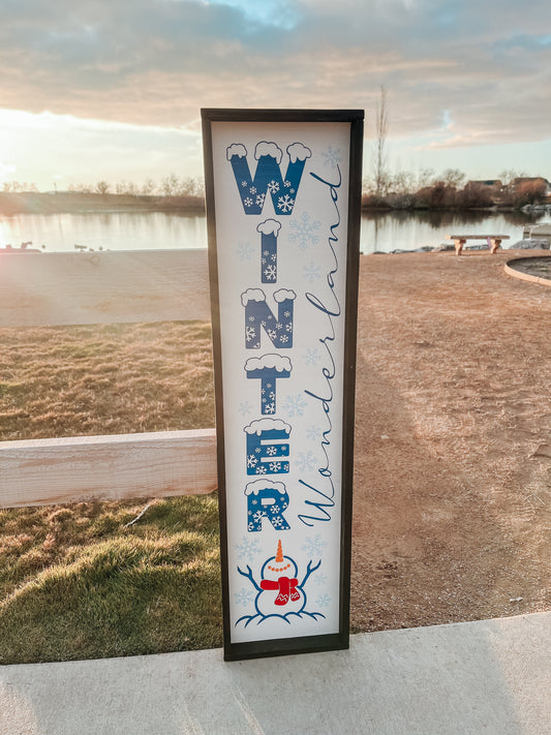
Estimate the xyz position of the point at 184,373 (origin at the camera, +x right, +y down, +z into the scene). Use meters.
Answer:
(-1.02, 0.07, 5.88)

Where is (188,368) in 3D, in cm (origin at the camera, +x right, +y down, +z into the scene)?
(-101, 1, 606)

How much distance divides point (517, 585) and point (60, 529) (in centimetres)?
269

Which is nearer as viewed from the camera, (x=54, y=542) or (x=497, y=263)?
(x=54, y=542)

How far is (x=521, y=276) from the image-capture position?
11.0 metres

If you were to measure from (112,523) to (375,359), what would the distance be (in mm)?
4060

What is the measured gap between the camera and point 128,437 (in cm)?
217

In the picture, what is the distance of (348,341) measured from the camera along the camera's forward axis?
1966mm

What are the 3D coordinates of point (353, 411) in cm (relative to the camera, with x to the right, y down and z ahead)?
(31, 18, 207)

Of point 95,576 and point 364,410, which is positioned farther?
point 364,410

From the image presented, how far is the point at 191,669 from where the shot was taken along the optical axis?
2197mm

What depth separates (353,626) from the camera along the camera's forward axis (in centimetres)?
254

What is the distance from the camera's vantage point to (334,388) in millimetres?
2025

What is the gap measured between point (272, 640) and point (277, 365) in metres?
1.23

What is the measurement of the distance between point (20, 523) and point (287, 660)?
6.65ft

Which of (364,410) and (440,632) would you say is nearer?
(440,632)

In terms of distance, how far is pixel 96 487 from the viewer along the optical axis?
2.18 m

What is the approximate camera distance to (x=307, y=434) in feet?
6.73

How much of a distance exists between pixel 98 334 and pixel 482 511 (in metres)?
5.77

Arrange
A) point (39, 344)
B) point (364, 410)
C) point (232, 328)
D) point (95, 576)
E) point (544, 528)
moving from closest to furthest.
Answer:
point (232, 328) < point (95, 576) < point (544, 528) < point (364, 410) < point (39, 344)

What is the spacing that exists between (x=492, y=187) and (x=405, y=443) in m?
50.1

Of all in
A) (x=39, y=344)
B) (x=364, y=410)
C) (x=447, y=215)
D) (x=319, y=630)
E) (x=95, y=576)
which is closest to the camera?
(x=319, y=630)

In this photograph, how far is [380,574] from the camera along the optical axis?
2.95m
